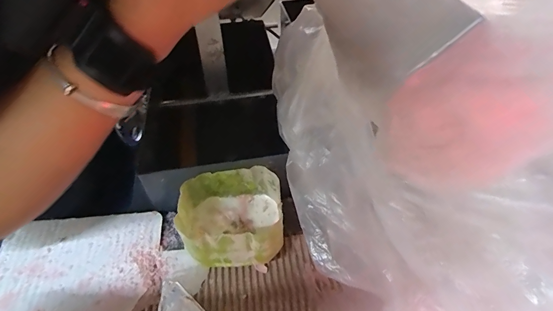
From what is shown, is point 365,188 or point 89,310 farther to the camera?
point 89,310

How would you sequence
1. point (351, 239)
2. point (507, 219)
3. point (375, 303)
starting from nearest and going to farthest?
point (507, 219), point (351, 239), point (375, 303)

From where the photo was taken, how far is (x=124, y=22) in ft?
0.586

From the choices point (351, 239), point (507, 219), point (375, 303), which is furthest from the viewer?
point (375, 303)

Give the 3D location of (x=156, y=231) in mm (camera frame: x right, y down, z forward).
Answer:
(-124, 78, 342)

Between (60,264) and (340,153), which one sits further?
(60,264)

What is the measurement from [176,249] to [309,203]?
0.567 feet

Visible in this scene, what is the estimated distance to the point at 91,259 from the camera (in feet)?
1.052

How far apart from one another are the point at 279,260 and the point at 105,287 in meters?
0.162

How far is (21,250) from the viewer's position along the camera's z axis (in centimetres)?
32.7

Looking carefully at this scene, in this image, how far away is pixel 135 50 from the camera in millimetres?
189

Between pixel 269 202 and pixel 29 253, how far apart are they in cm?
24.1

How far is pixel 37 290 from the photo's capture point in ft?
1.004

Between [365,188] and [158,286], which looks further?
[158,286]

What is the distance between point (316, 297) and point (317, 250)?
9.5cm

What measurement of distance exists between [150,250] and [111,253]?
0.036m

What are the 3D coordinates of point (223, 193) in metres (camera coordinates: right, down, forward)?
(-0.055, 0.040, 0.347)

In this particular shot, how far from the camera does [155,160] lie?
37.5 centimetres

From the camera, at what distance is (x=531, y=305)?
0.158 metres

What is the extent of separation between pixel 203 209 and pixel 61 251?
0.143 metres

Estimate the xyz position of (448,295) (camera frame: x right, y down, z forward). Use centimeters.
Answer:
(9.5, 7.7, 18.3)

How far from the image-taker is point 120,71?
0.191 m

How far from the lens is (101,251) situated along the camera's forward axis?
1.069ft
